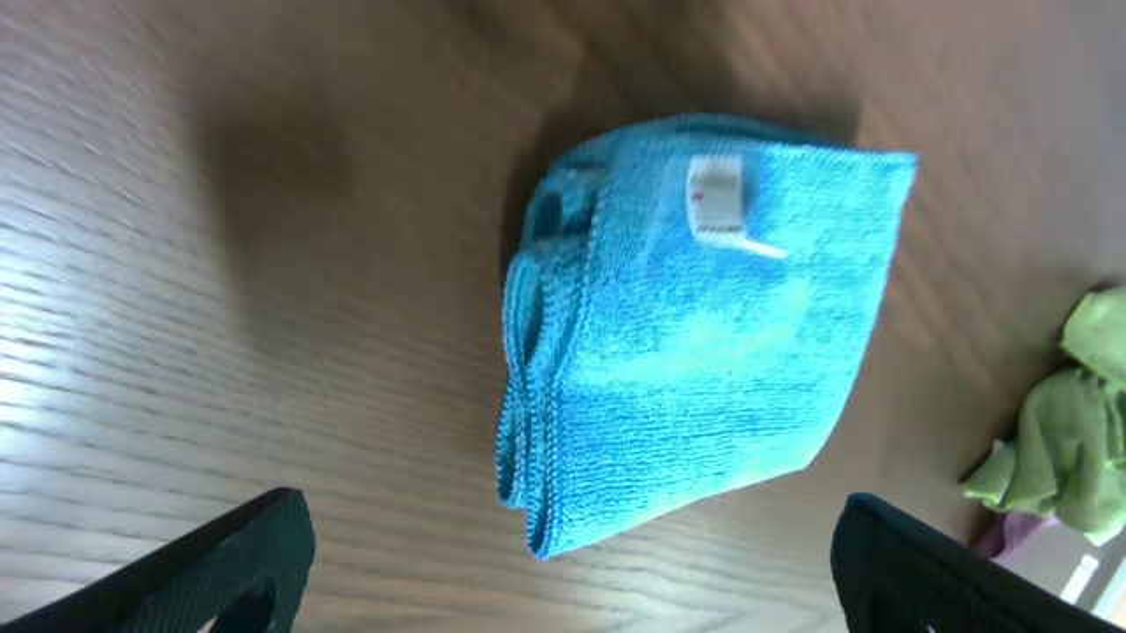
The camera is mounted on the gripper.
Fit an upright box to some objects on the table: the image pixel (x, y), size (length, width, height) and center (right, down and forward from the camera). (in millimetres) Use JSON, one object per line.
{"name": "blue folded towel", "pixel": [657, 370], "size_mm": [135, 125, 49], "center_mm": [42, 0, 192]}

